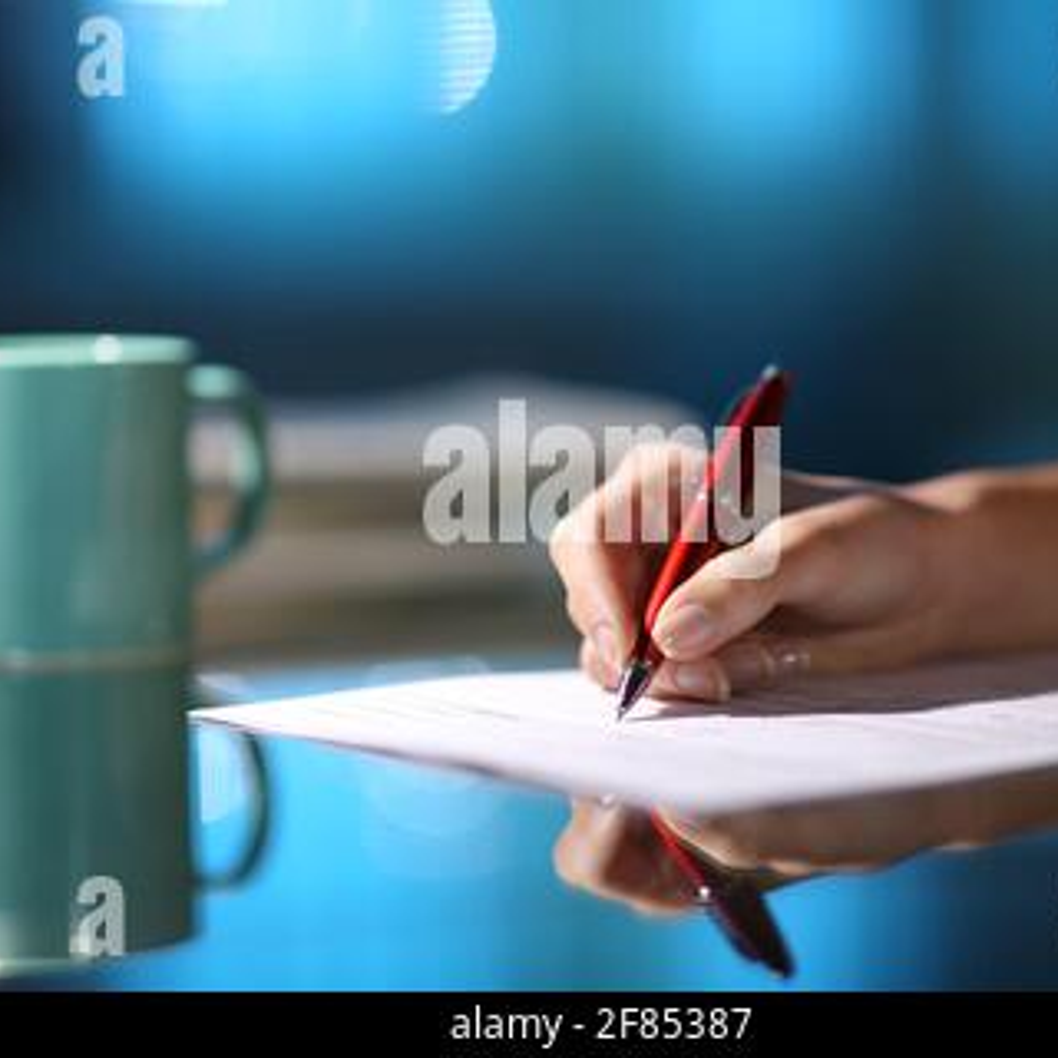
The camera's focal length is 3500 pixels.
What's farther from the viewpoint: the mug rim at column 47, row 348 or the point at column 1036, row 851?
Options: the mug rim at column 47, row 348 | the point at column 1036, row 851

the mug rim at column 47, row 348

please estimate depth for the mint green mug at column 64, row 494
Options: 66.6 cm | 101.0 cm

101.0 cm

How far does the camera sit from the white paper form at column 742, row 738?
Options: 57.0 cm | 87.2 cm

87.2 cm

